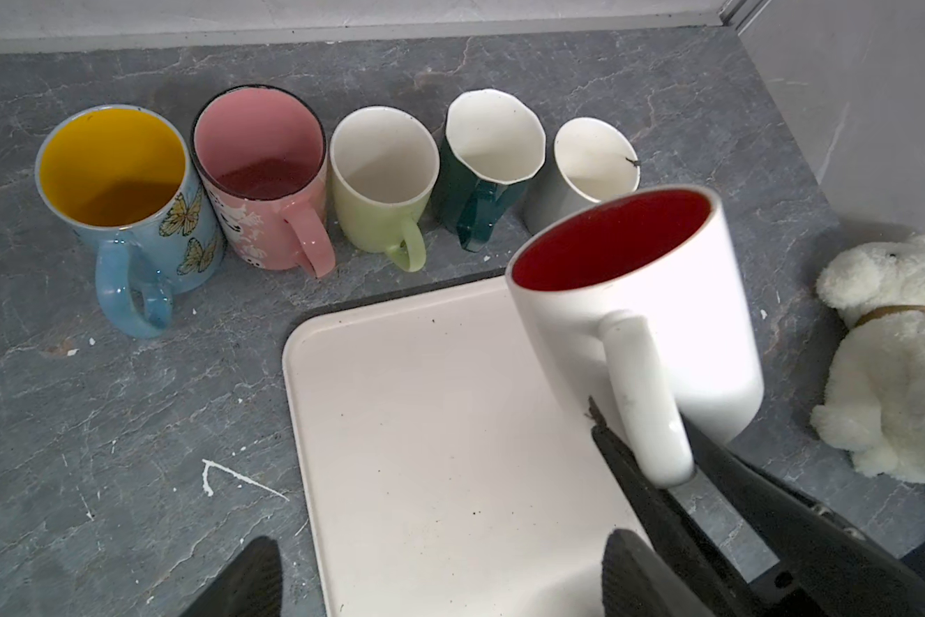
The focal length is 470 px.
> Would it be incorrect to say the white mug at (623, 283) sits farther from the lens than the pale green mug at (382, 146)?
yes
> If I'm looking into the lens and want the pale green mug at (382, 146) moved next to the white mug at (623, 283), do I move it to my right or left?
left
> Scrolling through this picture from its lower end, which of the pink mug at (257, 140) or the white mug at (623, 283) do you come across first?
the white mug
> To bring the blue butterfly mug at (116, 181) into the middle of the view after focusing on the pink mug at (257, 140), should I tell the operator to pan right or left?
left
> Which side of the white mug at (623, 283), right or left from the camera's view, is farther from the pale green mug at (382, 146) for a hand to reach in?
right
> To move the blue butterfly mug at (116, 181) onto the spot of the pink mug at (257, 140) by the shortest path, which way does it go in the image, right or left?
right
